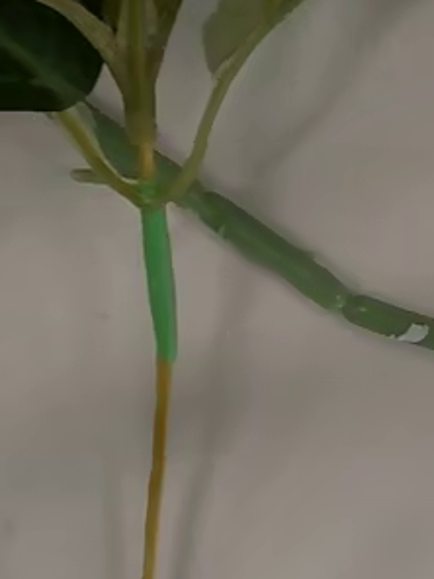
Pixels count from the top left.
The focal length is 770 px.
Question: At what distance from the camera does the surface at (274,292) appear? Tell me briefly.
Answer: Depth: 5.6 in.

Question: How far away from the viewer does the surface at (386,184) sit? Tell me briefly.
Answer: Around 5.2 in.

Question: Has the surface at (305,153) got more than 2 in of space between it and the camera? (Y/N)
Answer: Y

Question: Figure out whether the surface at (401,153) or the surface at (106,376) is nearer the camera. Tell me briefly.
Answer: It's the surface at (401,153).

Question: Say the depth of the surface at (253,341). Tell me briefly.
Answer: I'd estimate 5.8 in.

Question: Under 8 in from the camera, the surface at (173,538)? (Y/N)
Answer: Y

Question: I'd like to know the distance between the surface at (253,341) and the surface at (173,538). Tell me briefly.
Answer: approx 2.0 in

